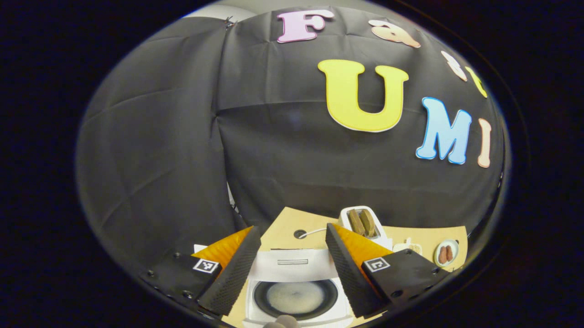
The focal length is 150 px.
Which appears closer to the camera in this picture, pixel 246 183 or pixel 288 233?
pixel 288 233

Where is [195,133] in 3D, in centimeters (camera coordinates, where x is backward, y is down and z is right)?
(-54.4, -16.5, -44.0)

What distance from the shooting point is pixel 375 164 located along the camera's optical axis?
0.50 metres

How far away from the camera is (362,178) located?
0.55 m

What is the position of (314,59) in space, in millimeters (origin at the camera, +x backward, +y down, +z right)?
(-389, -437, 80)

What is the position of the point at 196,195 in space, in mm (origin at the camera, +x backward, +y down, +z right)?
(-582, 163, -465)

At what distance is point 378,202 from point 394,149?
0.964 ft

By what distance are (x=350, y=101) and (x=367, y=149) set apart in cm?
20.5

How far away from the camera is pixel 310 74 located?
42.4cm

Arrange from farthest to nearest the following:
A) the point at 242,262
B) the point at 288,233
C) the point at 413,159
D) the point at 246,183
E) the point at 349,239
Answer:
the point at 246,183 → the point at 288,233 → the point at 413,159 → the point at 349,239 → the point at 242,262

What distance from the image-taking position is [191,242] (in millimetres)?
528

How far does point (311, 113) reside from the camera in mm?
494

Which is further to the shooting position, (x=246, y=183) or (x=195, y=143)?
(x=246, y=183)

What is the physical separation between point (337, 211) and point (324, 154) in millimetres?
355

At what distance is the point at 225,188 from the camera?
75.4 cm

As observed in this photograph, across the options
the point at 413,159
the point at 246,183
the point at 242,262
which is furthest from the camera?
the point at 246,183

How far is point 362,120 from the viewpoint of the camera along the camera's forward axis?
17.54 inches

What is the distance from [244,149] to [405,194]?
0.80 m

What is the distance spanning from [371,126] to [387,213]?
0.50 meters

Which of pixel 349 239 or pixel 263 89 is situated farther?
pixel 263 89

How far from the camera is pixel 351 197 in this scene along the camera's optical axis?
61.2cm

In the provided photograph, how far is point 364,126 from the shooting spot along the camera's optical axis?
45.3 centimetres

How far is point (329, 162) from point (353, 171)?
107 mm
